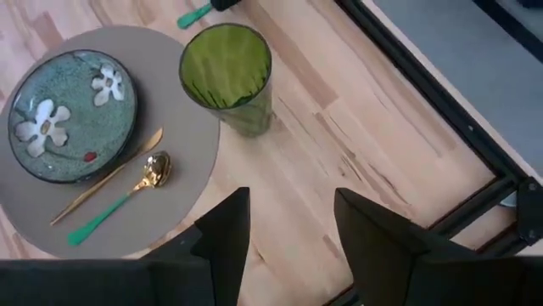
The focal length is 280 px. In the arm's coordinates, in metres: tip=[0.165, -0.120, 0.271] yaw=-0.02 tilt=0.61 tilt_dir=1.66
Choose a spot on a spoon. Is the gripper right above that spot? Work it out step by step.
Spoon: at (157, 168)
Where the gripper would land: (294, 216)
Gap right in the image ≈ -0.192 m
Gap up in the image ≈ 0.065 m
Image right, in the arm's axes = (cos(yaw), sin(yaw)) = (cos(-0.02), sin(-0.02)) = (1.000, -0.020)
Image up, in the arm's axes = (-sin(yaw), cos(yaw)) = (0.020, 1.000)
Move = gap right × image right + gap up × image up = -0.192 × (1.000, -0.020) + 0.065 × (0.020, 1.000) = (-0.191, 0.069) m
New position = tip + move = (0.165, -0.120) + (-0.191, 0.069) = (-0.026, -0.051) m
Length of the move = √((-0.191)² + 0.069²) = 0.203 m
Lined up (within 0.02 m)? 0.203 ≥ 0.02, so no
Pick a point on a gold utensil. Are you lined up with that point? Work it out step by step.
Gold utensil: at (151, 143)
Where the gripper would land: (294, 216)
Gap right in the image ≈ -0.217 m
Gap up in the image ≈ 0.110 m
Image right, in the arm's axes = (cos(yaw), sin(yaw)) = (cos(-0.02), sin(-0.02)) = (1.000, -0.020)
Image up, in the arm's axes = (-sin(yaw), cos(yaw)) = (0.020, 1.000)
Move = gap right × image right + gap up × image up = -0.217 × (1.000, -0.020) + 0.110 × (0.020, 1.000) = (-0.215, 0.114) m
New position = tip + move = (0.165, -0.120) + (-0.215, 0.114) = (-0.050, -0.006) m
Length of the move = √((-0.215)² + 0.114²) = 0.243 m
Lined up (within 0.02 m)? 0.243 ≥ 0.02, so no
